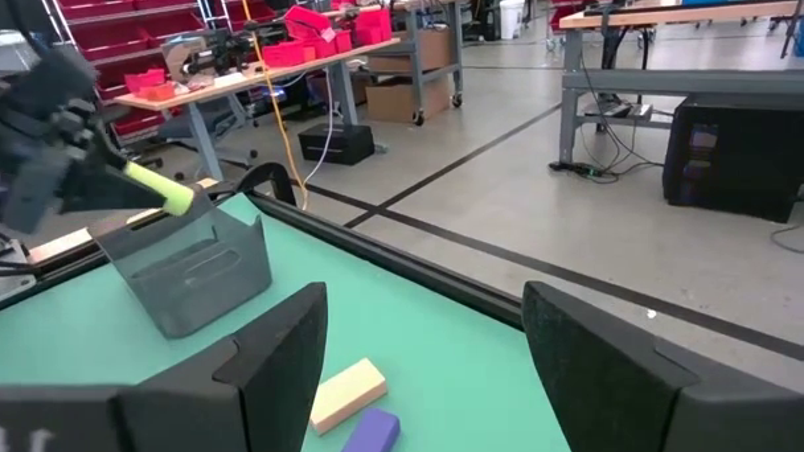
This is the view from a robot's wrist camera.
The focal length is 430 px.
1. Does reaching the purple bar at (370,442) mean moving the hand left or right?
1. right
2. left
2
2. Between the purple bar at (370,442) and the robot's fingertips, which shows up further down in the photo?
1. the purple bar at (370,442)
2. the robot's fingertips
1
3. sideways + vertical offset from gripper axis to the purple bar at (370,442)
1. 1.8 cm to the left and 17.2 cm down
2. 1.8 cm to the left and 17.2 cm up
1
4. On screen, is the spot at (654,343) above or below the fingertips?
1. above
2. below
2
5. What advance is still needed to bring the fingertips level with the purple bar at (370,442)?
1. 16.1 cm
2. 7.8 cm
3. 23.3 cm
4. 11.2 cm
4
